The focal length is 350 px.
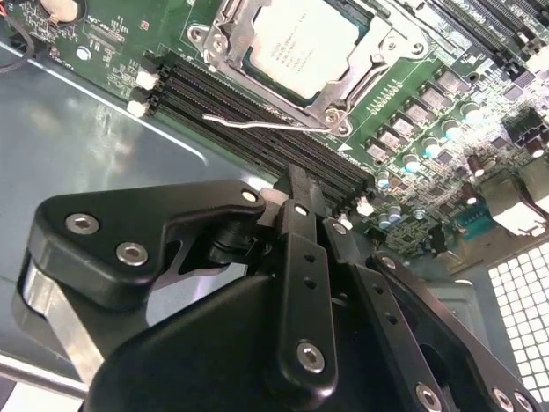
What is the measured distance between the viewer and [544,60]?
0.146 m

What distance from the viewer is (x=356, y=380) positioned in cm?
7.1

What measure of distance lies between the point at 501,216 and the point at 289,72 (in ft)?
0.462

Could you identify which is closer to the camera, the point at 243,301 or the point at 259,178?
the point at 243,301

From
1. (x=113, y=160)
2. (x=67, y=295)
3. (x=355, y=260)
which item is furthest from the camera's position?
(x=113, y=160)

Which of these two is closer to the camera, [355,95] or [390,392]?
[390,392]

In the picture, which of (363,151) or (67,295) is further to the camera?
(363,151)

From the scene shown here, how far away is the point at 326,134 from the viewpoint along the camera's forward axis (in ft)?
0.685

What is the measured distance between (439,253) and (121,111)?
0.223m

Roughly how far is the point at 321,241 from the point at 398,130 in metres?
0.104

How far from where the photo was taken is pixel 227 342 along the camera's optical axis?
67 millimetres

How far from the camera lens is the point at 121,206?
80 mm

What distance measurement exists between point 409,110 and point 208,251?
13.4cm

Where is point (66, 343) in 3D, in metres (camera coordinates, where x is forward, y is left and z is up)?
(0.068, 0.041, -0.027)

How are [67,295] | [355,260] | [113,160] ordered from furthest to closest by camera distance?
[113,160] > [355,260] > [67,295]

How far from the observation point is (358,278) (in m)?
0.095

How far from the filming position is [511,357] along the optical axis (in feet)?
0.583

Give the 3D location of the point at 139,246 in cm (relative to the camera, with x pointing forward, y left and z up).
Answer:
(7.3, 2.8, -0.8)

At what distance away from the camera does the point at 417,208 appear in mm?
237

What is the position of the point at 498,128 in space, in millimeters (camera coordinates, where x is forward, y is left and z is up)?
(188, -122, 42)

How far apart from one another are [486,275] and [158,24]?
0.777 feet

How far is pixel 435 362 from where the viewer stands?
95mm

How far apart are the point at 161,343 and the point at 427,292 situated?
0.275 feet
